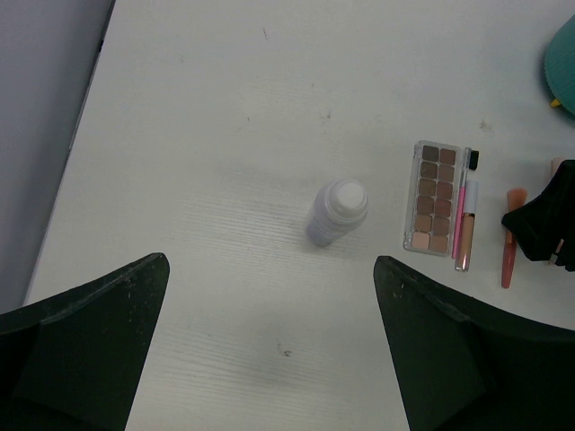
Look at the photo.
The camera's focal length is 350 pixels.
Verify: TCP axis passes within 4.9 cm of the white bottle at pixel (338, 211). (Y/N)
N
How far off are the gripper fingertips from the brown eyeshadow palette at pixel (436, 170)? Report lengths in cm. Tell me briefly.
My estimate: 32.7 cm.
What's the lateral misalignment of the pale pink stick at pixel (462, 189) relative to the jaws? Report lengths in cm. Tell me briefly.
21.3 cm right, more or less.
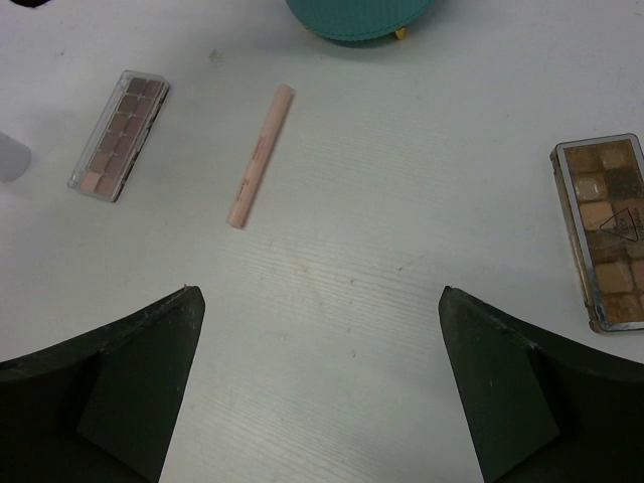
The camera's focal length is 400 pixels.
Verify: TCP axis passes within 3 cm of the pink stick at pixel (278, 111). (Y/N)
N
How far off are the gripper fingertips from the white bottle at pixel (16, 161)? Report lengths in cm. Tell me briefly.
My estimate: 39.3 cm.
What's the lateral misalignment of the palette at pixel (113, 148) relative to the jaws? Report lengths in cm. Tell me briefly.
19.5 cm left, more or less.
